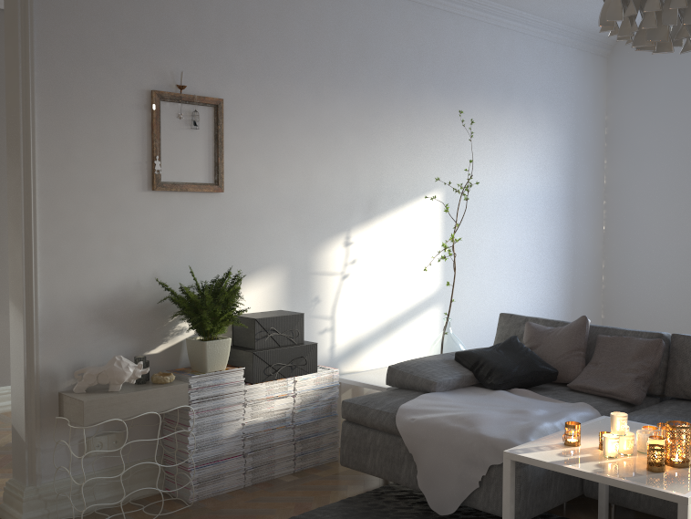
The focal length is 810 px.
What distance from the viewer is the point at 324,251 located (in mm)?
4631

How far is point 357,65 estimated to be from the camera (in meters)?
4.74

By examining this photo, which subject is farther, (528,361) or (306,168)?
(306,168)

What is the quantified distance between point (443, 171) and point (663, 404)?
2.12m

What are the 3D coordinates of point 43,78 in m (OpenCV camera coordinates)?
(-1.28, -0.76, 3.50)

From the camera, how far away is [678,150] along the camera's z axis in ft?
20.6

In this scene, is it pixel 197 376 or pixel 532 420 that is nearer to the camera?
pixel 532 420

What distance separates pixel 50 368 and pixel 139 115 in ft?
3.96

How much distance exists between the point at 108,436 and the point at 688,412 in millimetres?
2666

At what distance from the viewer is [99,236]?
3703 millimetres

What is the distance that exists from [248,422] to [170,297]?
722 mm

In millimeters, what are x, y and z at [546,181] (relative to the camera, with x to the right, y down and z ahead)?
(1551, -598, 6159)

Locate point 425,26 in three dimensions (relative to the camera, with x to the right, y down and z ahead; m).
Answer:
(0.51, -1.48, 5.13)

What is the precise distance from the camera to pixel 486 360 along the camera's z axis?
4.19 metres

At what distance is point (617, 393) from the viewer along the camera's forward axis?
393 centimetres

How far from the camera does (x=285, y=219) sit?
4424mm

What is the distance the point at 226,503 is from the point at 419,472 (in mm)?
913

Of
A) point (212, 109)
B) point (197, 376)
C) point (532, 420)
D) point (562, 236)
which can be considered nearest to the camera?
point (532, 420)

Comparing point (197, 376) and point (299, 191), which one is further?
point (299, 191)

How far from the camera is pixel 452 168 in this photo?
17.6 feet

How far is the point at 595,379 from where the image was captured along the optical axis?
4.10 m

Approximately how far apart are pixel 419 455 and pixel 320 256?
4.68 ft

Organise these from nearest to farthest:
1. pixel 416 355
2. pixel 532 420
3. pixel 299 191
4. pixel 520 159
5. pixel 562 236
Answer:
pixel 532 420 → pixel 299 191 → pixel 416 355 → pixel 520 159 → pixel 562 236
